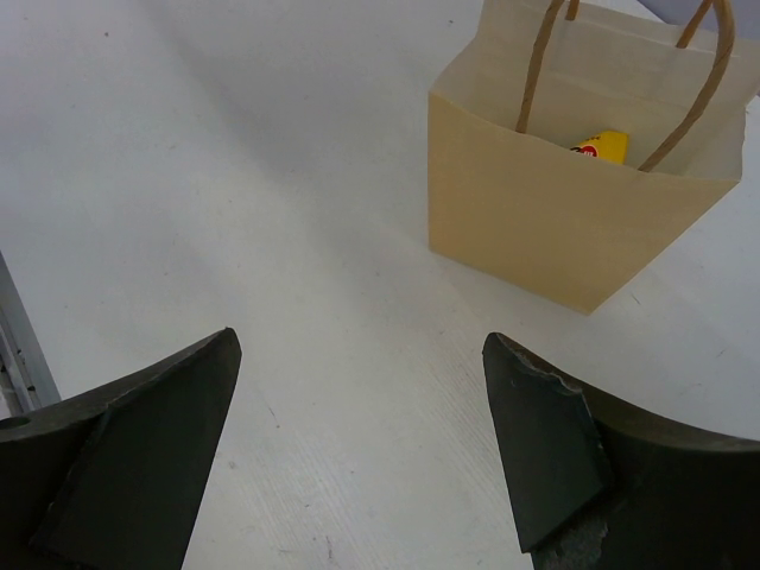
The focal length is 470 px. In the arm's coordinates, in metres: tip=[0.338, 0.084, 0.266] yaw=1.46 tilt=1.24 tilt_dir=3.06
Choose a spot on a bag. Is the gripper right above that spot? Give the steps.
Bag: at (561, 222)
Where the gripper would land: (395, 417)
Offset right in the picture ≈ 0.106 m
Offset up in the picture ≈ 0.101 m
Picture right, in the arm's axes = (cos(yaw), sin(yaw)) = (cos(1.46), sin(1.46)) = (0.111, 0.994)
Picture up, in the arm's axes = (-sin(yaw), cos(yaw)) = (-0.994, 0.111)
Move = offset right × picture right + offset up × picture up = 0.106 × (0.111, 0.994) + 0.101 × (-0.994, 0.111) = (-0.089, 0.117) m
Goal = tip + move = (0.338, 0.084) + (-0.089, 0.117) = (0.249, 0.201) m
Distance to move = √((-0.089)² + 0.117²) = 0.147 m
Lined up (within 0.02 m)? 0.147 ≥ 0.02, so no
